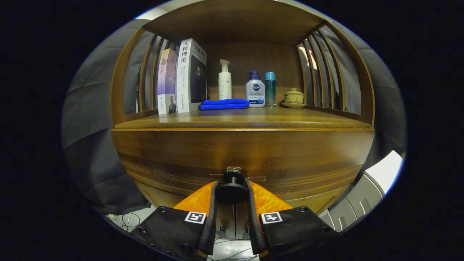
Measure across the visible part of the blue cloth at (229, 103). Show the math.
Real span: about 13.7 cm
Endpoints: (200, 105), (249, 103)
Apparent span = sqrt((249 - 200)^2 + (105 - 103)^2) = 49 px
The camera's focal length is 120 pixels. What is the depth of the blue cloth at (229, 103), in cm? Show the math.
Depth = focal length * real span / apparent span = 120 * 13.7 / 49 = 33.6 cm
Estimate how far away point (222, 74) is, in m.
0.341
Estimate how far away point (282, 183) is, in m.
0.151
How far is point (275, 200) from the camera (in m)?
0.085
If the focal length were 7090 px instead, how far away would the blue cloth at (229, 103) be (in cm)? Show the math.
Depth = focal length * real span / apparent span = 7090 * 13.7 / 49 = 1982.3 cm
